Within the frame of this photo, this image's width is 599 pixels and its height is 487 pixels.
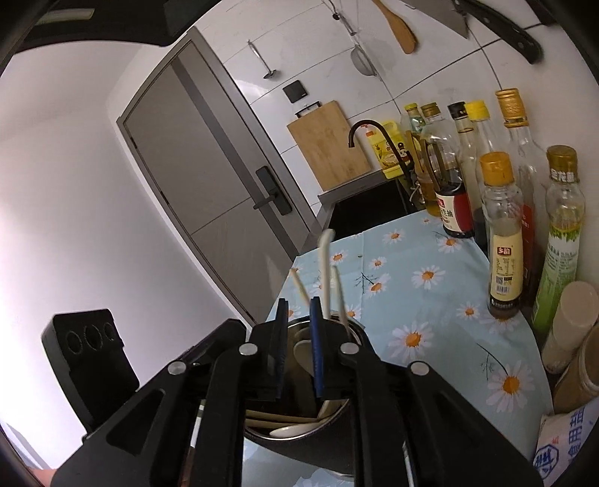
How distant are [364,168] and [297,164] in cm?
32.3

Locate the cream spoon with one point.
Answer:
[324, 262]

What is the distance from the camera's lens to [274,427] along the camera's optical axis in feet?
0.347

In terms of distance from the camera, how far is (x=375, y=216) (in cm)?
98.9

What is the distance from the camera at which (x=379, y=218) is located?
0.989m

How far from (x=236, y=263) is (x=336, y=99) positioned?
3.826ft

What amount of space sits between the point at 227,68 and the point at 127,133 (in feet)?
3.082

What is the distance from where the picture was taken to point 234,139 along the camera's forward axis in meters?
1.079

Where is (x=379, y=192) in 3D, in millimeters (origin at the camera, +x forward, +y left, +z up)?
(932, -359, 244)

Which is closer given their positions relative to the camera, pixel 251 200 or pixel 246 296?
pixel 251 200

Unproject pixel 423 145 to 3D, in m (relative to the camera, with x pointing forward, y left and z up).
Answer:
(0.335, -0.225, 0.183)

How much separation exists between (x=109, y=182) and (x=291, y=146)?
1218 millimetres

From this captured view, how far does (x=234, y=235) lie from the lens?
1.401 m

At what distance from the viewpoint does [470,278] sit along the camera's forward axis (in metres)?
0.285

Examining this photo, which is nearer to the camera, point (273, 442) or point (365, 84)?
point (273, 442)

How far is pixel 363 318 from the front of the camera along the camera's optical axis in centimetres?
36.0

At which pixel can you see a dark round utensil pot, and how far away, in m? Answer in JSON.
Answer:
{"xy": [300, 438], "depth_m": 0.088}

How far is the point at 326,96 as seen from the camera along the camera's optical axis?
0.855m

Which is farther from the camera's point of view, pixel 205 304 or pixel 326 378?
pixel 205 304
